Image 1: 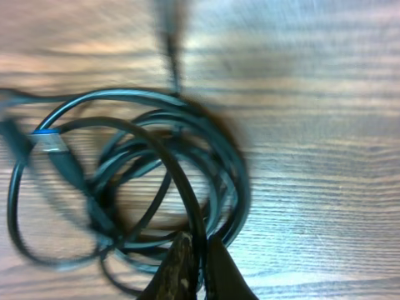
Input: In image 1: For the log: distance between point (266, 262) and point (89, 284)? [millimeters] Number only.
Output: 151
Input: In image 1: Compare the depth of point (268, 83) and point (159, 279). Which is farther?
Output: point (268, 83)
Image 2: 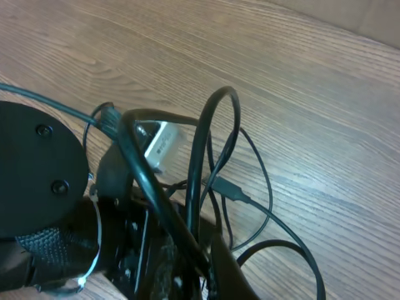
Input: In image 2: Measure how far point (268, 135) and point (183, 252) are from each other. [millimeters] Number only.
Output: 375
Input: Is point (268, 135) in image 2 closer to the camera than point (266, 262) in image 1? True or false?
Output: False.
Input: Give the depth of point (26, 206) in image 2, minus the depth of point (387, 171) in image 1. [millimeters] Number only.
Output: -62
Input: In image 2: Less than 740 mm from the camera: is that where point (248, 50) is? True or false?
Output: True.
